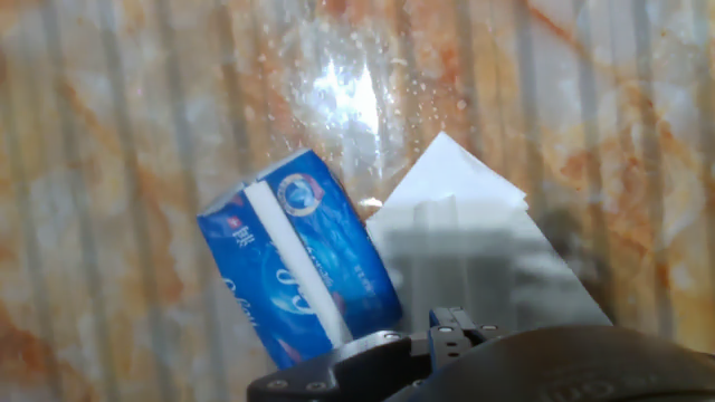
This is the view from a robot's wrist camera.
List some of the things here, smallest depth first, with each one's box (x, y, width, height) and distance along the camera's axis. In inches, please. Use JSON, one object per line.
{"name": "white paper", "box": [245, 181, 107, 166], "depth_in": 13.9}
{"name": "blue tissue pack", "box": [198, 150, 204, 220], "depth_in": 14.1}
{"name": "white paper", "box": [366, 133, 244, 198], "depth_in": 15.7}

